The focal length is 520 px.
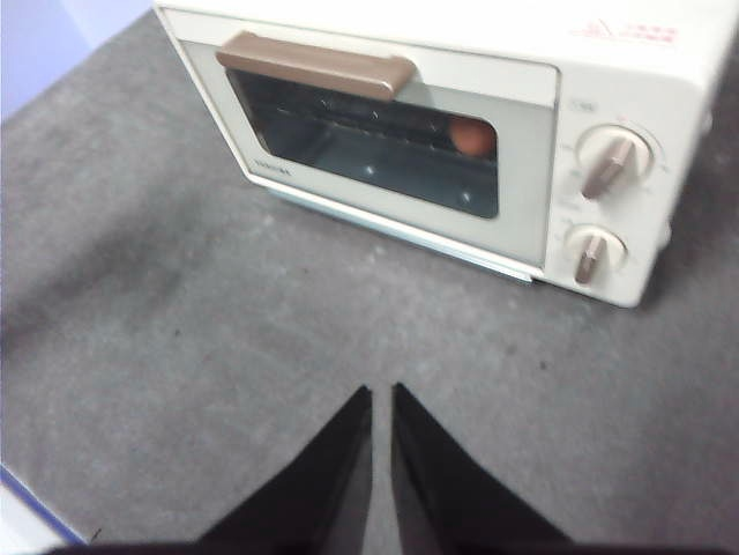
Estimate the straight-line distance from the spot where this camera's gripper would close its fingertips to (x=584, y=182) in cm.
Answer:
20.2

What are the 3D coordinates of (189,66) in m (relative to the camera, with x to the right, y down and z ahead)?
(-0.151, -0.167, 0.418)

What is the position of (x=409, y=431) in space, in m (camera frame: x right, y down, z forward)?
(0.006, 0.029, 0.096)

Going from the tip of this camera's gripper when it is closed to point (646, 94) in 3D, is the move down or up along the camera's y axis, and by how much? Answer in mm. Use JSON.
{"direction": "up", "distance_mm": 112}

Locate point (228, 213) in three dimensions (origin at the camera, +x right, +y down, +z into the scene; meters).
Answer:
(-0.151, -0.063, 0.524)

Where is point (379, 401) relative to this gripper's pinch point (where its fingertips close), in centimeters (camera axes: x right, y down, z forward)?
(-0.1, 6.1, 25.3)

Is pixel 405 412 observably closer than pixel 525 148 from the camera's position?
Yes

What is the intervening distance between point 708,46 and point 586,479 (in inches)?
9.64

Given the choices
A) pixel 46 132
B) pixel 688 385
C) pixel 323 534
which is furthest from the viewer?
pixel 46 132

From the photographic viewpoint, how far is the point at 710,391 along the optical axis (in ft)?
1.111

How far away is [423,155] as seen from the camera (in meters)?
0.366

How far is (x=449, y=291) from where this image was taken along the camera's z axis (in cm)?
42.1

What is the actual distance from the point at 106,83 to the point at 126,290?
38.9cm

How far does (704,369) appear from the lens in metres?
0.348

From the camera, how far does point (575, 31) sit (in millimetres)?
252

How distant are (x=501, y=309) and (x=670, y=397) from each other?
125mm

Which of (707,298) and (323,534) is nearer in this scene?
(323,534)

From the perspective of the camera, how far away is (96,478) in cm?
38.1

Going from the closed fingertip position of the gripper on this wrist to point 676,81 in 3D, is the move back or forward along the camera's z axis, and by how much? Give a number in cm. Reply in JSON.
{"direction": "forward", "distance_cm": 10.3}

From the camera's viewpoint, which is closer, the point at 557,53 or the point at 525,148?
the point at 557,53

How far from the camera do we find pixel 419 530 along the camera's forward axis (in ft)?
0.278

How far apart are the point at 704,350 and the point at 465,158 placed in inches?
8.20

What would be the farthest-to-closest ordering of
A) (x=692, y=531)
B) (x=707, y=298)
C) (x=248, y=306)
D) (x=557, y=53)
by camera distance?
(x=248, y=306) → (x=707, y=298) → (x=692, y=531) → (x=557, y=53)

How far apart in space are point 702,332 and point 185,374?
386mm

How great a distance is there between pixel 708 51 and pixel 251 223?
39.2 cm

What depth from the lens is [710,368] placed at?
1.139ft

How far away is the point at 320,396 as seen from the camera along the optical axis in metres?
0.387
